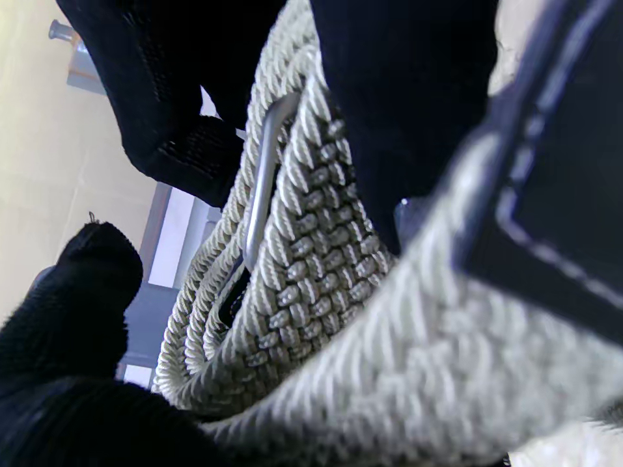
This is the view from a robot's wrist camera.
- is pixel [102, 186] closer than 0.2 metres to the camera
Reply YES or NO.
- NO
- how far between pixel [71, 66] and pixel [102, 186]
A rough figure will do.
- roughly 0.14 metres
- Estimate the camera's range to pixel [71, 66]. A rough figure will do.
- roughly 0.36 metres
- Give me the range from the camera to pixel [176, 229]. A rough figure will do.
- roughly 0.38 metres
